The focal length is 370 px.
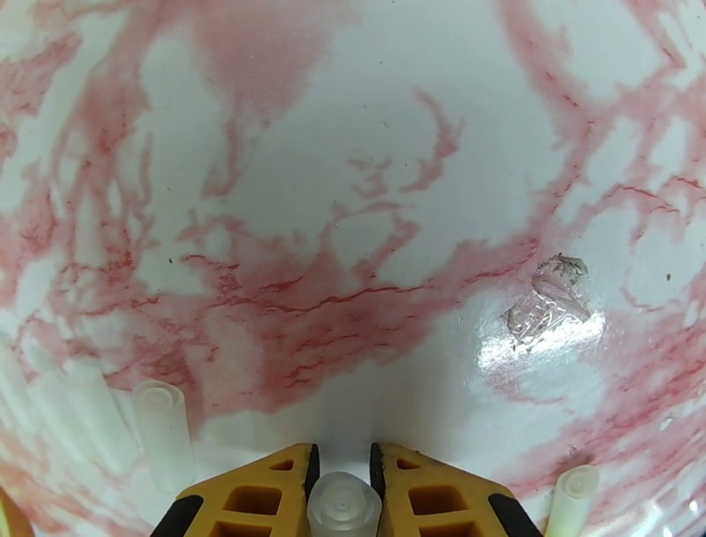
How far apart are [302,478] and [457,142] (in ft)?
0.244

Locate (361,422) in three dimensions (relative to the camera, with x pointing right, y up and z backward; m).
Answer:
(0.004, -0.037, -0.088)

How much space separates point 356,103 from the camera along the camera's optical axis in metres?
0.063

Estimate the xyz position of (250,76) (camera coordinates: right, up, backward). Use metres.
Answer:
(-0.018, 0.038, -0.063)

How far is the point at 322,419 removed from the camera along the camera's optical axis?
8.9cm

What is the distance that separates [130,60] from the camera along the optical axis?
0.204 feet

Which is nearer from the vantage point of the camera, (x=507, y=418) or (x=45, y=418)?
(x=507, y=418)

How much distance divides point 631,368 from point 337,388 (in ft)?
0.267

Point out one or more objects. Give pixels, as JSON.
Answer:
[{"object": "clear cap", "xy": [344, 508]}]

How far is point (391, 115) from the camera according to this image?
0.063 metres

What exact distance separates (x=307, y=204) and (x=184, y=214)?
0.027 meters

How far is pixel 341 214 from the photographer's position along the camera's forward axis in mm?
71

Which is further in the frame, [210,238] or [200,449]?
[200,449]

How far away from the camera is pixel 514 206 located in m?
0.067

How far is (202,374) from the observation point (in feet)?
0.288

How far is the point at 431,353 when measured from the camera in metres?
0.079

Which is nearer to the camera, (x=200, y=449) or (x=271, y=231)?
(x=271, y=231)

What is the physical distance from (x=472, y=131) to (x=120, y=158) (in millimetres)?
75
